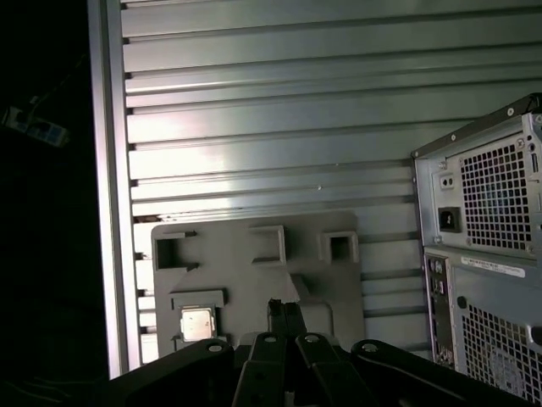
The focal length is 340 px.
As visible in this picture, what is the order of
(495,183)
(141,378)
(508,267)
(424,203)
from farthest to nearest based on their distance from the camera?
1. (424,203)
2. (495,183)
3. (508,267)
4. (141,378)

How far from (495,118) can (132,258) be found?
13.81 inches

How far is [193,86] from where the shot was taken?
0.369m

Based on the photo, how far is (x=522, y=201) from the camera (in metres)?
0.223

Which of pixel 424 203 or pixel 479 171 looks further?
pixel 424 203

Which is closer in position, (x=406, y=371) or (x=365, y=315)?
(x=406, y=371)

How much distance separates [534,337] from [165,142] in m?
0.357

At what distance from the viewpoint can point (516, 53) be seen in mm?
363

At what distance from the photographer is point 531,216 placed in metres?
0.204

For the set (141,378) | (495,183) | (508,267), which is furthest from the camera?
(495,183)

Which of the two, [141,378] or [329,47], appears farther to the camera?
[329,47]

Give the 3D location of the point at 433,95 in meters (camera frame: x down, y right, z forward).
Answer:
(-0.125, 0.179, 0.364)

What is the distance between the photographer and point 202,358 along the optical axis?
101mm

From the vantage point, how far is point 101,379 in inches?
47.24

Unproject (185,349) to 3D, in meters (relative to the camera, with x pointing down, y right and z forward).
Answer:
(0.045, -0.027, 0.107)

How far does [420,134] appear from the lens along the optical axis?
36.2cm

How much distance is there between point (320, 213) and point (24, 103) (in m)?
1.355

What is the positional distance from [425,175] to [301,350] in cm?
29.9

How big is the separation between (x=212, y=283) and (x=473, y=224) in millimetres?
254

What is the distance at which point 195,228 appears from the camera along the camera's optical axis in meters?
0.358

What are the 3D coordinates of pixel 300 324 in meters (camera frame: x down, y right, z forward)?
(0.048, 0.013, 0.140)

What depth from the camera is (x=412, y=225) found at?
14.16 inches

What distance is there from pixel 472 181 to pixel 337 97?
0.532 ft
